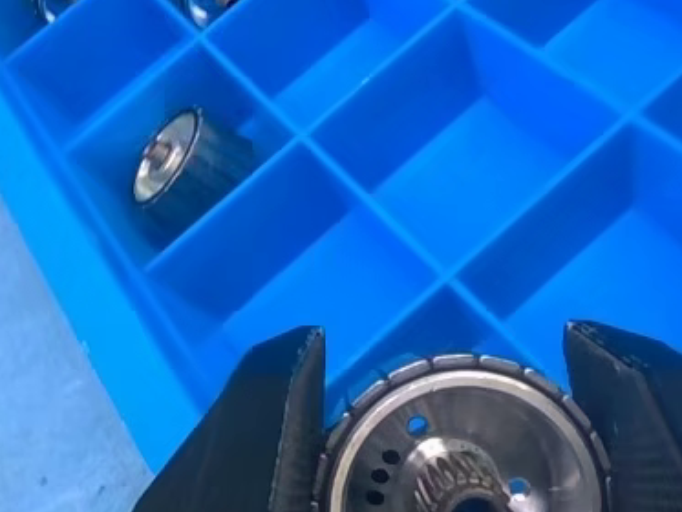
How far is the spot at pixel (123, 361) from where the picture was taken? ~14.4 centimetres.
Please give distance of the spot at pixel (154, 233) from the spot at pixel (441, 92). ~8.8 centimetres.
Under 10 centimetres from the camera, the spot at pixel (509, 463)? Yes.
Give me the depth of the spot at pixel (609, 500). ~7.8 centimetres.
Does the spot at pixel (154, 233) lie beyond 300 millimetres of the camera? No.
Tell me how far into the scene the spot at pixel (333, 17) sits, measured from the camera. ~22.4 centimetres.
